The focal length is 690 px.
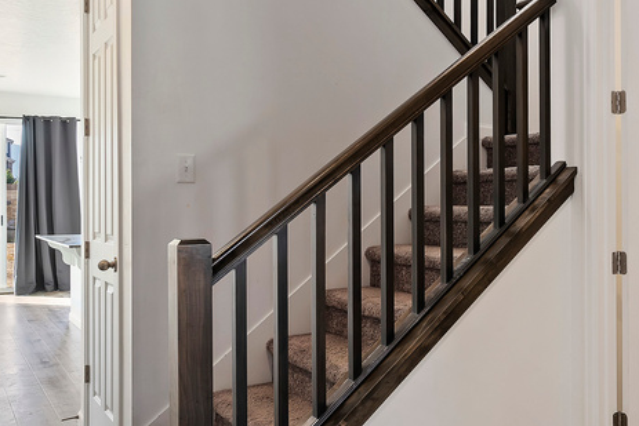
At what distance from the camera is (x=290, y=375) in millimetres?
2740

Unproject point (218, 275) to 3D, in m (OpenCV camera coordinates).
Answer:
(-0.23, 0.15, 1.76)

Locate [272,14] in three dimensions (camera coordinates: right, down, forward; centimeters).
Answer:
(-17, -82, 299)

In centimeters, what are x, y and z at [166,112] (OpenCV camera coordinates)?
(-54, -37, 275)

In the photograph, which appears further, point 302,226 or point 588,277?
point 302,226

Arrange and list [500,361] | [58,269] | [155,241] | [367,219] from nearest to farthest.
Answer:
[500,361], [155,241], [367,219], [58,269]

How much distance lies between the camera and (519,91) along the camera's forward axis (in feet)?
7.66

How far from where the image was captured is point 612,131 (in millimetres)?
2247

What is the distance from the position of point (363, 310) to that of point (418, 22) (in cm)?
148

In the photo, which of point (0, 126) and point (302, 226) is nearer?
point (302, 226)

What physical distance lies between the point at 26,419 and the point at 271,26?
2386 mm

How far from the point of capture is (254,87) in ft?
9.63

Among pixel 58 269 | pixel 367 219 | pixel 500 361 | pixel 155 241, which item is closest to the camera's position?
pixel 500 361

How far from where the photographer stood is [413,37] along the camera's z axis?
3.32 metres

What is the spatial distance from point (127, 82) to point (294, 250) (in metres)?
0.91

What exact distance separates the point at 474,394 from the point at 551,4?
1.39 m

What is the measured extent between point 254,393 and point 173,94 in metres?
1.18

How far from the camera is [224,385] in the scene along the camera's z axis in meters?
2.90

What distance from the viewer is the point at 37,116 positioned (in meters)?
9.04

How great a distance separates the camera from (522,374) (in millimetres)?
2219

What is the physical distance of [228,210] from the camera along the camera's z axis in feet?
9.49

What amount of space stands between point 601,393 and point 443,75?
47.5 inches

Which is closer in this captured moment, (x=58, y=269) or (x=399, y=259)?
(x=399, y=259)
